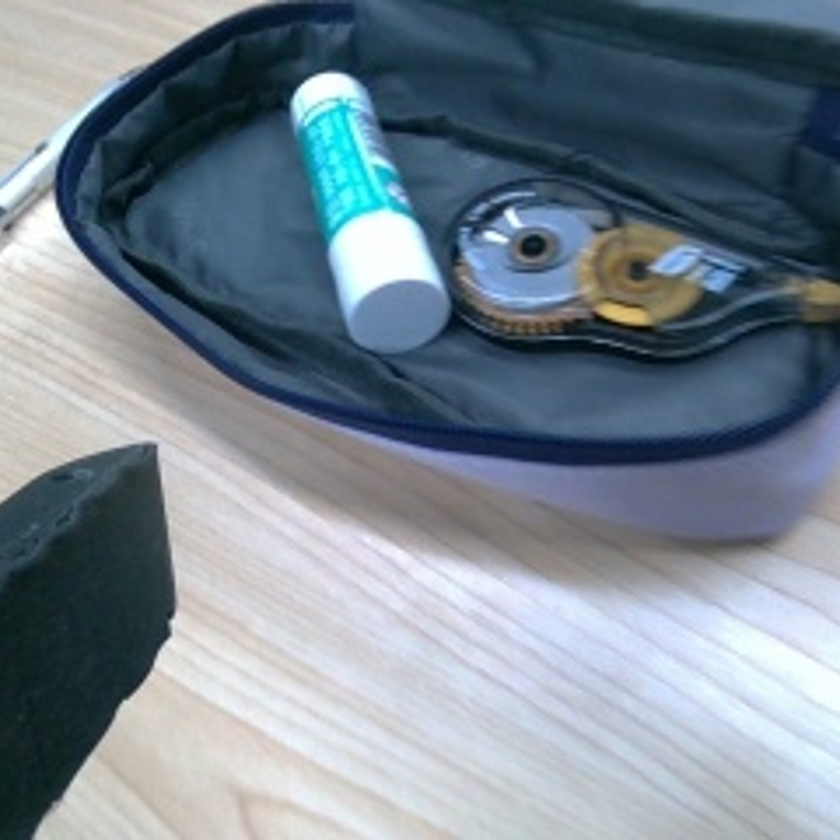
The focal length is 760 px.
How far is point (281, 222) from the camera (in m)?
0.227
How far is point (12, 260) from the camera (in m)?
0.253
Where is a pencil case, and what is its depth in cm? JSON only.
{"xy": [729, 113], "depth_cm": 19.3}
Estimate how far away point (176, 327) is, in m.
0.182
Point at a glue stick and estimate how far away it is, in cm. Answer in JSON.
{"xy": [393, 299], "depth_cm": 18.4}
